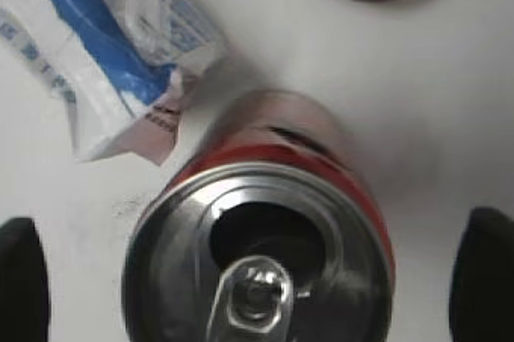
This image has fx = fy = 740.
1. How far forward until the jaws are level with the can? (in meters)
0.020 metres.
2. Need to align with the can: what's my horizontal and vertical correction? (in meters)
0.002 metres to the right, then 0.015 metres down.
